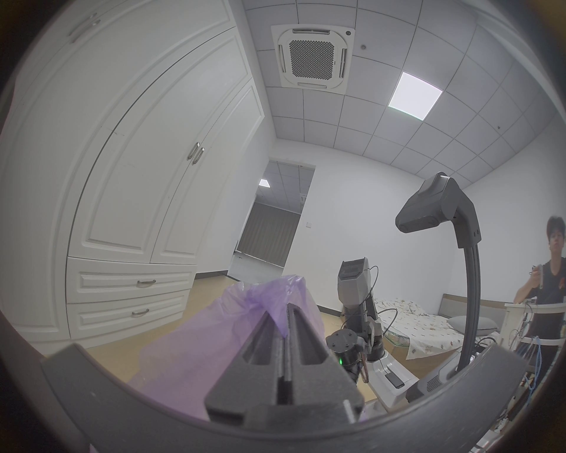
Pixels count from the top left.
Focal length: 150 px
Question: i need the depth for the surface at column 334, row 210
1: 2.50m
2: 1.19m
Answer: 1: 2.50m

Question: farther from camera: the surface at column 241, row 187 than the surface at column 154, row 287?
1: No
2: Yes
Answer: 2: Yes

Question: is the surface at column 361, row 134 further away than 5.2m from cam
1: No
2: Yes
Answer: 1: No

Question: What's the depth to the surface at column 196, row 275?
1: 1.10m
2: 1.80m
Answer: 2: 1.80m

Question: Measured from the camera, is the surface at column 336, row 138 farther than the surface at column 237, row 146?
1: No
2: Yes
Answer: 2: Yes

